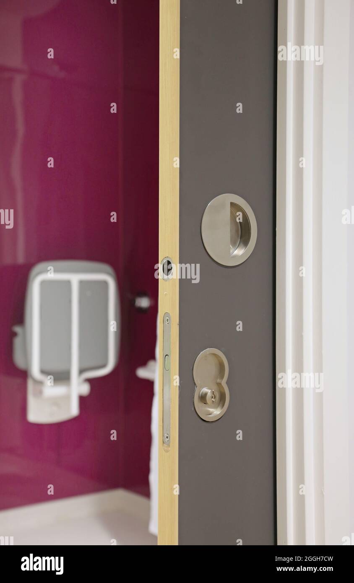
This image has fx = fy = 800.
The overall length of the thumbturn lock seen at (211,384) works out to 12 cm.
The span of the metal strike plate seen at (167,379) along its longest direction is 22 cm.
